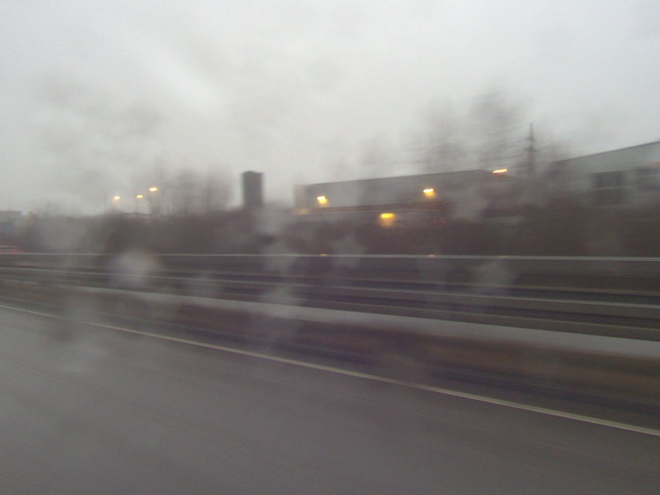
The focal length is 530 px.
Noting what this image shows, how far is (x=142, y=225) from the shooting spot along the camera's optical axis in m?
37.8

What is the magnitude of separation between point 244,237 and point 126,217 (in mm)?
15009

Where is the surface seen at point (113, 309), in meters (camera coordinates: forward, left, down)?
(10.83, 4.48, 1.26)

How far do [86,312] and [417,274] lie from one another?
7.60 metres

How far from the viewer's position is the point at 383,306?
6.72 m

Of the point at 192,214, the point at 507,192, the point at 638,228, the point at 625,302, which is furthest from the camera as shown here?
the point at 192,214

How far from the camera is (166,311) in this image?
34.6 ft

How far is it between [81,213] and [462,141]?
35.5 metres

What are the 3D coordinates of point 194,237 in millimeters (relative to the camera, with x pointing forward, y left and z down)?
(32137, 8302, -579)

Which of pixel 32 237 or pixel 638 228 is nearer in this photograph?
pixel 638 228

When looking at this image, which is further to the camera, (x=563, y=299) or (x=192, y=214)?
(x=192, y=214)

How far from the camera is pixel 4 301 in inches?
540

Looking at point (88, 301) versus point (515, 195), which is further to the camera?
point (515, 195)

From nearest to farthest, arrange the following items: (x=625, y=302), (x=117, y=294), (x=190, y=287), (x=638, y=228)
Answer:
1. (x=625, y=302)
2. (x=190, y=287)
3. (x=117, y=294)
4. (x=638, y=228)

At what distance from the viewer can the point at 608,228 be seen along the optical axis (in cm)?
1849

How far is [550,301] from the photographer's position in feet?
18.1

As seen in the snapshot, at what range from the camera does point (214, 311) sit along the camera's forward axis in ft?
34.4

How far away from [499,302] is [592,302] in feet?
2.99

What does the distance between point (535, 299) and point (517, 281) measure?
2.07 ft

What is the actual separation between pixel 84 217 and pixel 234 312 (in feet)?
138

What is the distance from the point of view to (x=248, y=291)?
27.5 ft

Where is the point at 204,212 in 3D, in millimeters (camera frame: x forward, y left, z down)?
(31967, 7703, -2069)

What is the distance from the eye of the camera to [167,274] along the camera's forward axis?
10.4m
